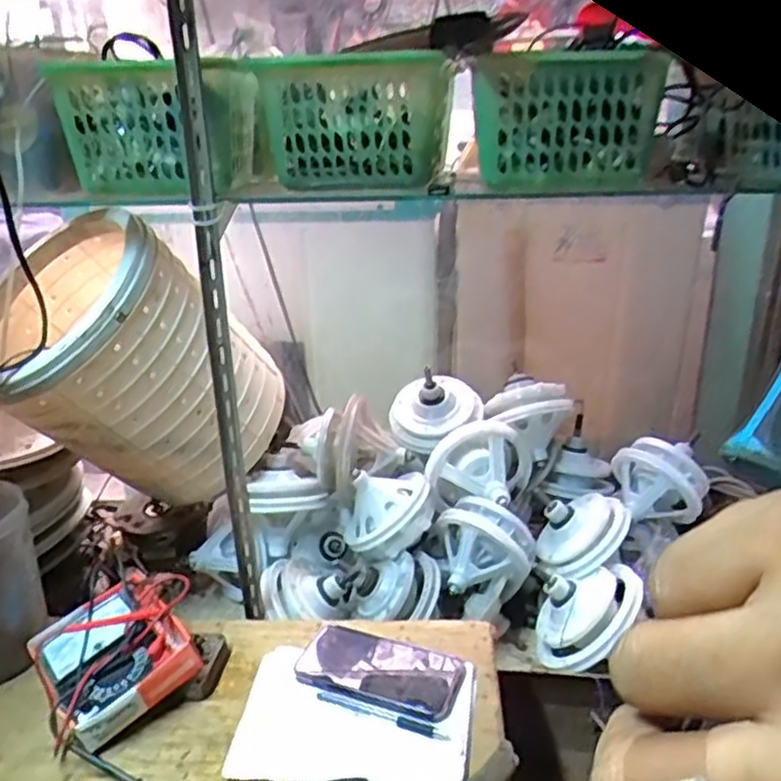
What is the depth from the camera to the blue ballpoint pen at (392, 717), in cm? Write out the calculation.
Edge pixels: (317, 692), (449, 736)
Actual size across the view ≈ 13.2 cm
Size in the image = sqrt((449 - 317)^2 + (736 - 692)^2) = 139 px
Focal length ≈ 700 px
Depth = focal length * actual size / size in the image = 700 * 13.2 / 139 = 66.5 cm
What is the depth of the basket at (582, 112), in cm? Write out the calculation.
Edge pixels: (474, 119), (657, 119)
Actual size across the view ≈ 17.4 cm
Size in the image = 657 - 474 = 183 px
Depth = focal length * actual size / size in the image = 700 * 17.4 / 183 = 66.6 cm
